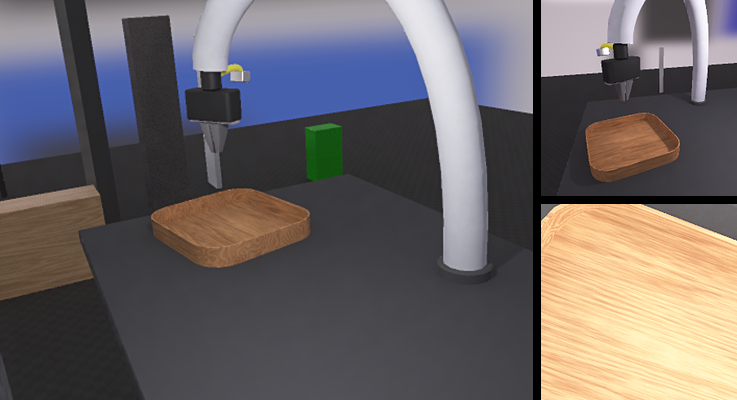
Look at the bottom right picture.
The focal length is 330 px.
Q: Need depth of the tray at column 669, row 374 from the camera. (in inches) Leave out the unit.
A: 11.9
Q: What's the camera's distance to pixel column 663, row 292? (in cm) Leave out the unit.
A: 29.9
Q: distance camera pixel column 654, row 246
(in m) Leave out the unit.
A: 0.298
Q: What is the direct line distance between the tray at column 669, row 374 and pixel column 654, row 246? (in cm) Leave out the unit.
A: 11.6
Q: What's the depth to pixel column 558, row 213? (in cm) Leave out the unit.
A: 26.9
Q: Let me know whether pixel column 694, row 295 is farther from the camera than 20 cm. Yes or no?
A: yes
